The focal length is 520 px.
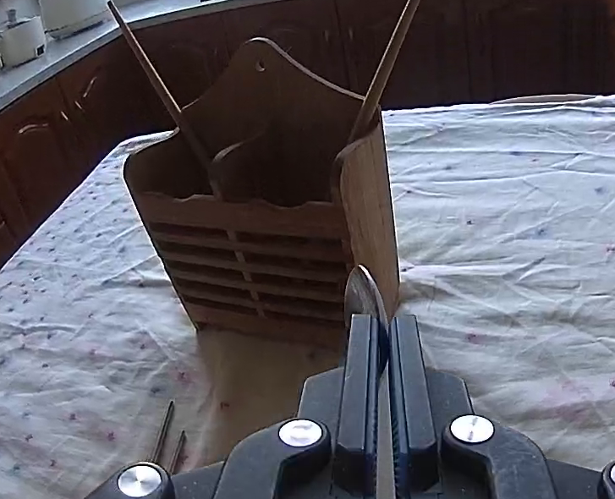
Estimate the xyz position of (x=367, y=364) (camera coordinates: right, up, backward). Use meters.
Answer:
(0.012, -0.023, -0.103)

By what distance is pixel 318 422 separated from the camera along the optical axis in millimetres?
85

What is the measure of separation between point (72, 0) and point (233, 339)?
1675mm

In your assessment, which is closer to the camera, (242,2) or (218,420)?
(218,420)

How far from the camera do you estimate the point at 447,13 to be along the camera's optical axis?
4.103 feet

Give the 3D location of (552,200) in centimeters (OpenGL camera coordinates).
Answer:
(20.6, 3.8, -40.3)

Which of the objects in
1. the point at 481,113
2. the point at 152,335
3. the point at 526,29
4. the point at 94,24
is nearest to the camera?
the point at 152,335

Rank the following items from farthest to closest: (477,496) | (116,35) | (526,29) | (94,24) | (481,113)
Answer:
1. (94,24)
2. (116,35)
3. (526,29)
4. (481,113)
5. (477,496)

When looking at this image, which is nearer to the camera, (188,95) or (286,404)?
(286,404)

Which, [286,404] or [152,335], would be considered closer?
[286,404]

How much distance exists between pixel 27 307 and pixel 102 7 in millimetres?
1581

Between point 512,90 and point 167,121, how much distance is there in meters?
1.121

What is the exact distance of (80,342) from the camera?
0.388 m

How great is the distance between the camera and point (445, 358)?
30.9 cm

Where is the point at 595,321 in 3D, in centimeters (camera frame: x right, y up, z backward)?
(18.2, -5.1, -29.6)

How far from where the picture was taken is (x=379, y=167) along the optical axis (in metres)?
0.292

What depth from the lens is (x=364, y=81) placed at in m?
1.440

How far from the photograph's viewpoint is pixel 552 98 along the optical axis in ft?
1.778

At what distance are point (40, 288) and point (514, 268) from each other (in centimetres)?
42.8

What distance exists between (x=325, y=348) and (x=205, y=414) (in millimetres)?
88

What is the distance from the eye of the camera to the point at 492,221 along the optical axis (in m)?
0.402

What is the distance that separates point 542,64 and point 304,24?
678mm

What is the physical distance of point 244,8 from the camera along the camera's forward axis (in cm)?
138.8
